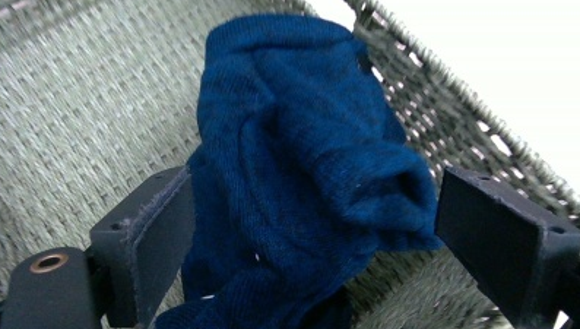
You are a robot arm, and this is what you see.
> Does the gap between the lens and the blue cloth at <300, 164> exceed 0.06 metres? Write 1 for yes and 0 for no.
1
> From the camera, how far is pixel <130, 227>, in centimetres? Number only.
6.4
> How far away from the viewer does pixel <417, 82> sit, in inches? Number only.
6.5
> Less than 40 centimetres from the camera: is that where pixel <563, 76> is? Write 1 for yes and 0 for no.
1
